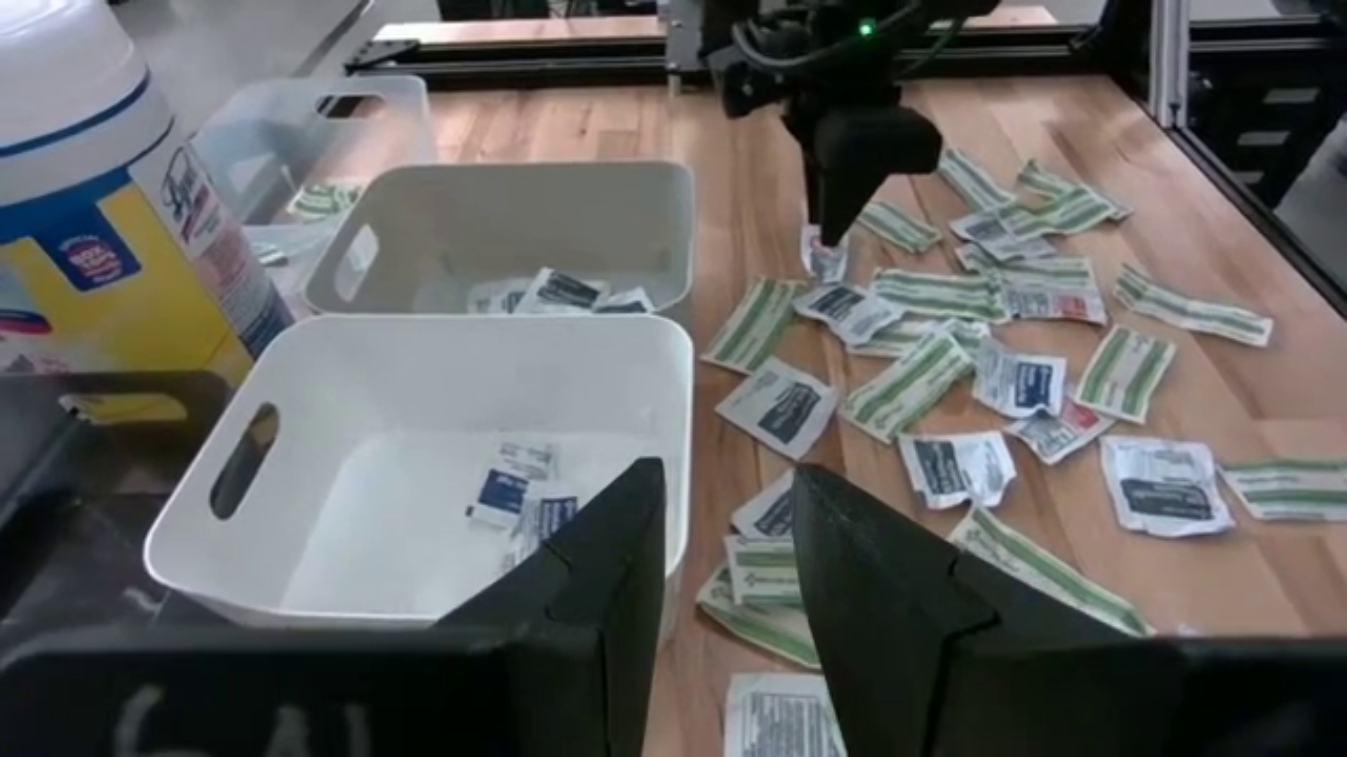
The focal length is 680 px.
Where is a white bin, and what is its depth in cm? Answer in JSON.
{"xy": [455, 228], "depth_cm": 44.1}
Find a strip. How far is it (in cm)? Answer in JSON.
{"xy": [1217, 318], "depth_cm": 40.9}
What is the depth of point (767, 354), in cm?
40.6
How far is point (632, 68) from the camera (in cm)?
65.9
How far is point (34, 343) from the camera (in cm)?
28.6
